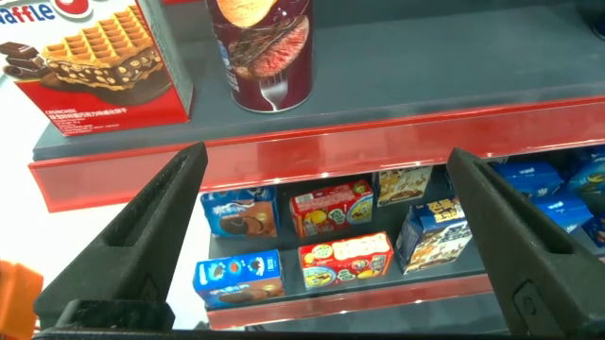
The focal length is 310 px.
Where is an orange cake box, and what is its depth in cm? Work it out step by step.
Location: (338, 261)
Opposite edges: (302, 268), (392, 252)
Span in pixels = √((392 - 302)² + (268 - 252)²) = 91 px
Physical span ≈ 13.2 cm
Depth = focal length · physical span / span in pixels = 310 · 13.2 / 91 = 45.0 cm
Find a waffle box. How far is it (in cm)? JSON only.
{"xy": [91, 60], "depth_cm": 16.7}
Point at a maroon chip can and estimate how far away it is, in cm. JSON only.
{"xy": [263, 27], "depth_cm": 17.0}
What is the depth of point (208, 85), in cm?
23.6
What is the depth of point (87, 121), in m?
0.20
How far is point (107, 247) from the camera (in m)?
0.08
